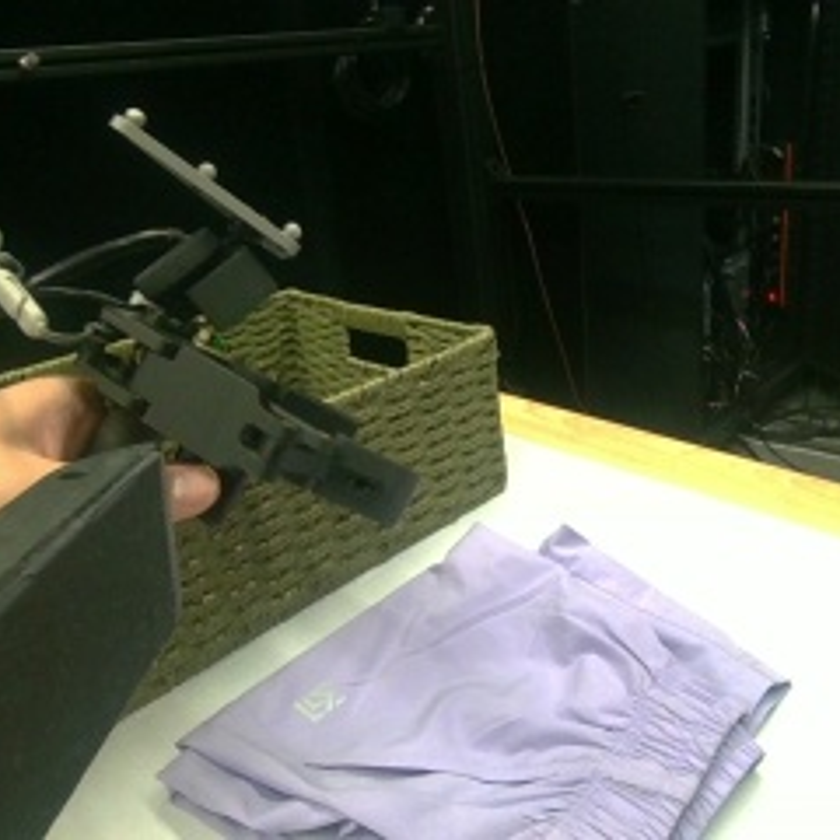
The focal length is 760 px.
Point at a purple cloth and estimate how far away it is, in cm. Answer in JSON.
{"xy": [526, 705], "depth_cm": 34.5}
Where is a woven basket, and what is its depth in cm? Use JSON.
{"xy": [264, 561], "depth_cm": 43.1}
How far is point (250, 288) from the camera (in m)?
0.282
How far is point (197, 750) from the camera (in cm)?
34.0
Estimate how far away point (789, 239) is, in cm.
207.9
